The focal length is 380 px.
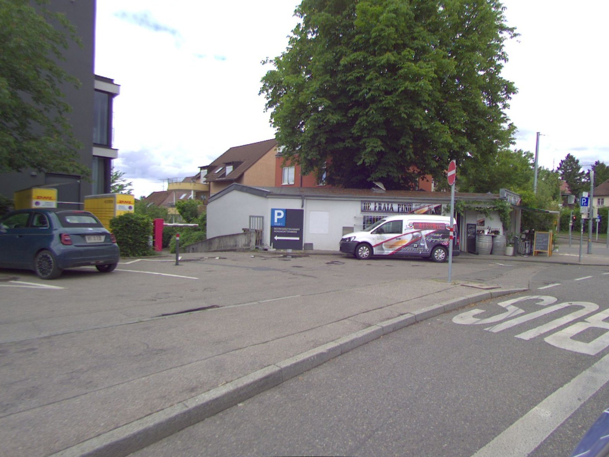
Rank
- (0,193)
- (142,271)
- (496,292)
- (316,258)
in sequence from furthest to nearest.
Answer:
(0,193) > (316,258) > (142,271) > (496,292)

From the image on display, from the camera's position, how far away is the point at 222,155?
48014mm

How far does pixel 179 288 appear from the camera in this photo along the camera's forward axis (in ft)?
25.4

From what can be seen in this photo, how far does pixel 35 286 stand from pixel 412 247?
1187 cm

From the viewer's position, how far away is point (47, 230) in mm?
8330

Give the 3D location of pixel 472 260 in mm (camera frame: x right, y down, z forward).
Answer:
(6993, 1282, 15598)

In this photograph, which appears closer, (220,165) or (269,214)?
(269,214)

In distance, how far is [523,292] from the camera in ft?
27.9

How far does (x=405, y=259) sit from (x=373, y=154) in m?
5.34

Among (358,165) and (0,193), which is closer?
(0,193)

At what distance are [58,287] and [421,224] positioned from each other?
11.9 m

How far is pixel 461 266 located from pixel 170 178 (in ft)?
123

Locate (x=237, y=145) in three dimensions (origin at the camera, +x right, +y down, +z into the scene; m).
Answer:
(-8.52, -10.22, 48.45)

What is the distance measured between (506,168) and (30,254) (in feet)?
107

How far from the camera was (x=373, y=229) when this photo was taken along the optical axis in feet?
48.2

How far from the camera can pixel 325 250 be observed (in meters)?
17.2

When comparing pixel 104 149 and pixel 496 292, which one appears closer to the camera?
pixel 496 292

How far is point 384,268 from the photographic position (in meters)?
12.0

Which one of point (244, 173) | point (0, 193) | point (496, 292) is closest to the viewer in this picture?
point (496, 292)

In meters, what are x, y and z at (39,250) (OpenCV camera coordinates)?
(-5.74, 0.45, 8.34)

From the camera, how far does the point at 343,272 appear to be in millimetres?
10715

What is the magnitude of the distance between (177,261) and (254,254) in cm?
418

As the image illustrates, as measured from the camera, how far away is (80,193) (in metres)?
17.5
